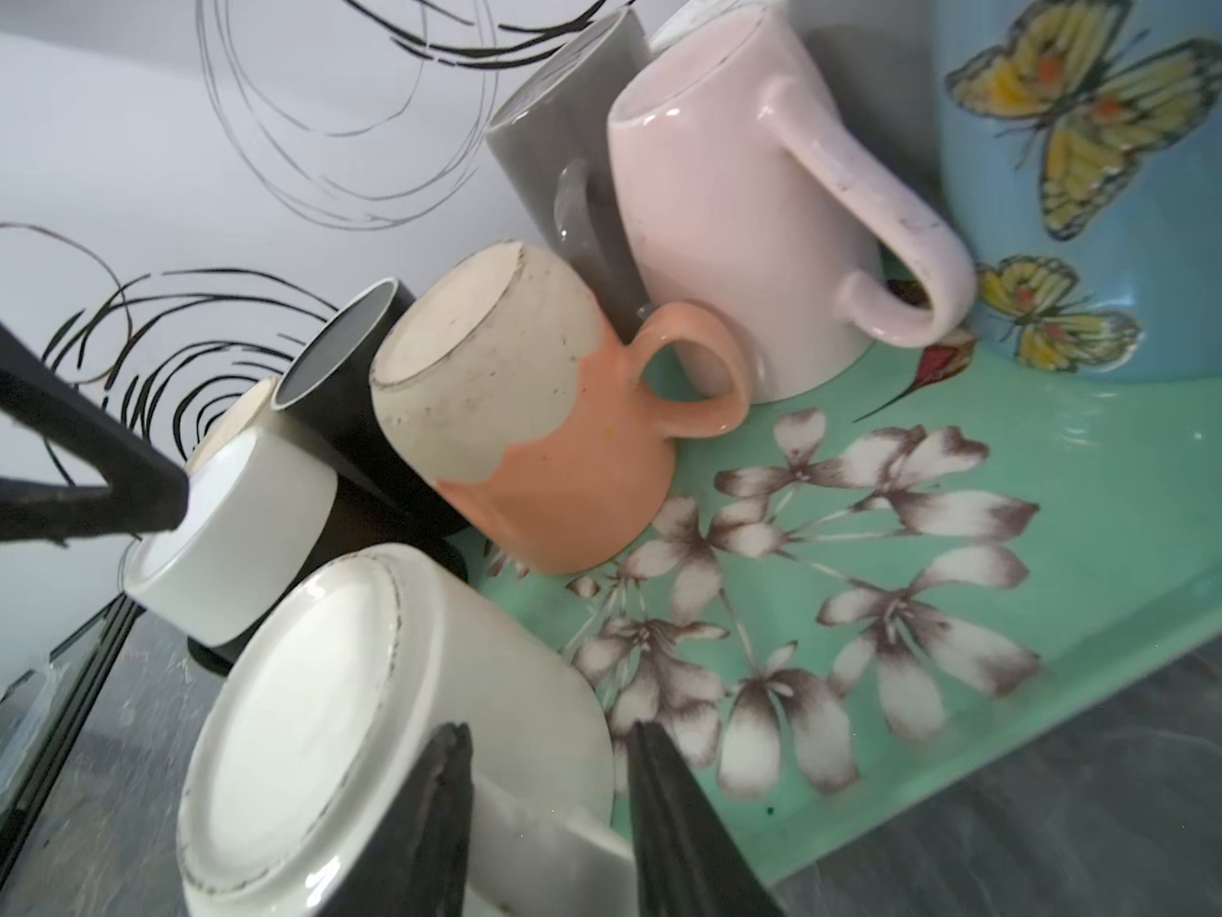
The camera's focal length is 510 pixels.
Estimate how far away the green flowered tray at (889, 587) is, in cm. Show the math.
Real span ~ 11.6 cm
Edges: (839, 376), (1009, 749)
Span in pixels = sqrt((1009 - 839)**2 + (749 - 376)**2) = 410 px
Depth = focal length * real span / span in pixels = 510 * 11.6 / 410 = 14.4 cm
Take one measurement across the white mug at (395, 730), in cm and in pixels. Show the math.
Real span ~ 10.7 cm
Edges: (202, 730), (606, 730)
Span in pixels = 606 - 202 = 404 px
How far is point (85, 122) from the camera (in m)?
0.34
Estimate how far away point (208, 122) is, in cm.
35.7
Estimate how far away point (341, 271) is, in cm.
42.6
